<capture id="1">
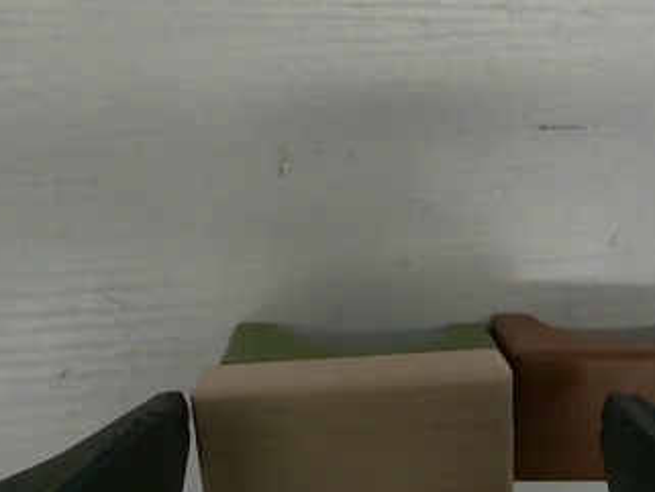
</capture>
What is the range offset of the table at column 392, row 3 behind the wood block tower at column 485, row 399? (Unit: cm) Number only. 2.7
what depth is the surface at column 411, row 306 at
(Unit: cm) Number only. 18.3
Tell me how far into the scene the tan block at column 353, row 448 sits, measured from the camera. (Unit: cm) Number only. 14.5
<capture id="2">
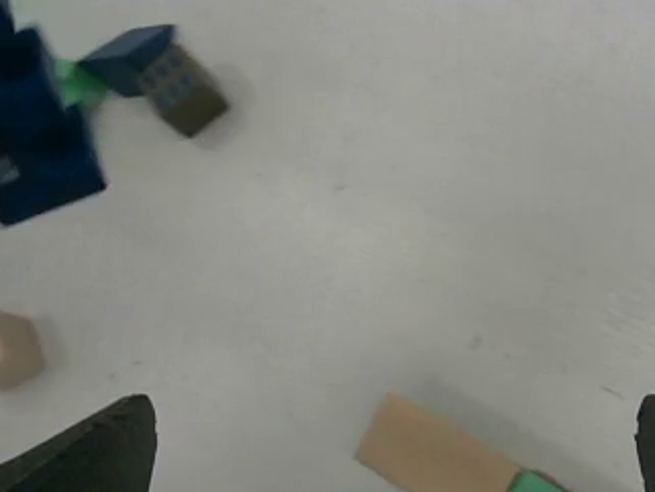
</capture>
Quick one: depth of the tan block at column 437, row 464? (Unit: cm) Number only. 29.4
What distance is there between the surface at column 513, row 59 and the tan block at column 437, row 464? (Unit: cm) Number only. 18.5
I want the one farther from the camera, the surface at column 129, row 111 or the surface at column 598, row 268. surface at column 129, row 111
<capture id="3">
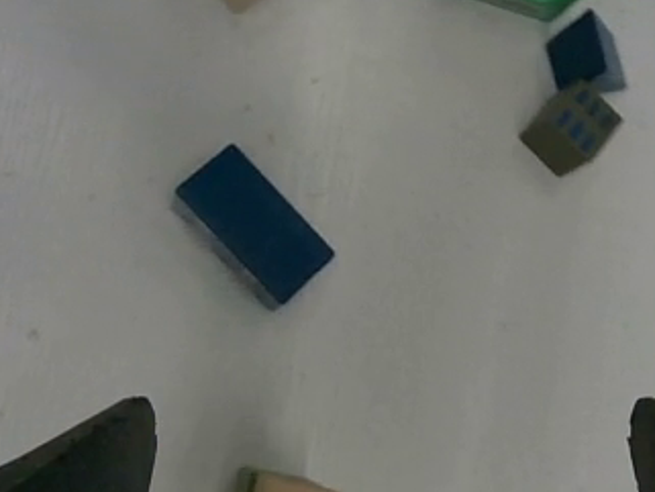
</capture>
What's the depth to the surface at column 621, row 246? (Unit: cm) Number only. 36.7
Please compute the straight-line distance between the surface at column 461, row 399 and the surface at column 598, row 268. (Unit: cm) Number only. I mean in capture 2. 8.1
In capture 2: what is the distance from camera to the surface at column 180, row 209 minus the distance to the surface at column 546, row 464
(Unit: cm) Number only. 8.8
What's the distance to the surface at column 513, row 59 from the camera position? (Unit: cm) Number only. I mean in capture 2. 36.4
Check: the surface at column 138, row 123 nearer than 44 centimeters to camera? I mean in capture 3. Yes.
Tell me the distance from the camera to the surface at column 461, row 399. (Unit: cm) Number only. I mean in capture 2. 33.8
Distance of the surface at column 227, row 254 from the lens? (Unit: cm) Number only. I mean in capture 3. 31.4
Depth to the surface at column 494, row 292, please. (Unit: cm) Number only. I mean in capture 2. 34.5
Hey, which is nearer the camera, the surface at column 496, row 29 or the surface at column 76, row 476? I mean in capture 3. surface at column 76, row 476
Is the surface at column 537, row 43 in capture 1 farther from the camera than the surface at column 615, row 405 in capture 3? No.
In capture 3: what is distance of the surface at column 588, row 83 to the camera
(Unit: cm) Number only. 35.2
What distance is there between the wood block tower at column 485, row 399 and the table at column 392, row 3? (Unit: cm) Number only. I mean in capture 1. 8.4
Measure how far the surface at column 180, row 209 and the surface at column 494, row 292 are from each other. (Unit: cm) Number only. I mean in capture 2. 16.2
